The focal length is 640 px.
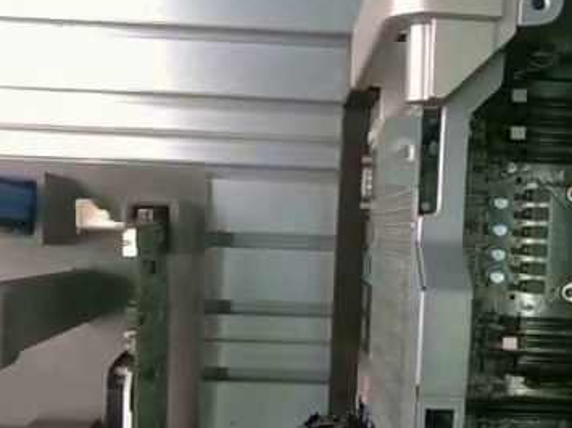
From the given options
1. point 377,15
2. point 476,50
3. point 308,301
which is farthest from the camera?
point 308,301

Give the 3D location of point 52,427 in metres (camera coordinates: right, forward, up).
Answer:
(-0.131, 0.351, -0.120)

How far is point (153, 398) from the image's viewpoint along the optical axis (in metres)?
0.314

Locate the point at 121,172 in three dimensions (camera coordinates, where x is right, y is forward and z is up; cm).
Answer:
(-9.5, 37.1, 2.3)

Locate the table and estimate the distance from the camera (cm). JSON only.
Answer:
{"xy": [82, 23], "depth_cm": 37.9}

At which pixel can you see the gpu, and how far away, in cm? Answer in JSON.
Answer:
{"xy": [150, 346], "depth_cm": 30.8}

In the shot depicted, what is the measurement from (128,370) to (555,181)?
25.2 centimetres

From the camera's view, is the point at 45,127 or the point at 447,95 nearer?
the point at 447,95

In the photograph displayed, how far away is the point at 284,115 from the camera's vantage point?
0.377m

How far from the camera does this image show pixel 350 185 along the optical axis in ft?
1.180

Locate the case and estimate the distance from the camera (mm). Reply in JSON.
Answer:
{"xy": [414, 7], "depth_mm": 211}

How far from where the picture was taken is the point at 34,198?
1.094ft

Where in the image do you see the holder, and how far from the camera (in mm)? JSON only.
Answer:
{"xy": [4, 321], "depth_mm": 232}

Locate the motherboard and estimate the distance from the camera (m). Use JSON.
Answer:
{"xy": [551, 395], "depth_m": 0.350}

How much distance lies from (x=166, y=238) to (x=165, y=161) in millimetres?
66

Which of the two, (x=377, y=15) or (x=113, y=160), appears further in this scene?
(x=113, y=160)

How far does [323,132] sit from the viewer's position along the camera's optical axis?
14.84 inches

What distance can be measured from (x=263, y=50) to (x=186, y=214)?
0.106m

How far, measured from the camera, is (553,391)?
13.80 inches

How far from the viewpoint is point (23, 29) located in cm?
38.0

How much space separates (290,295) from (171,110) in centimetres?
12.9

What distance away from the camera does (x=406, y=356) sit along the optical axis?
0.222 metres
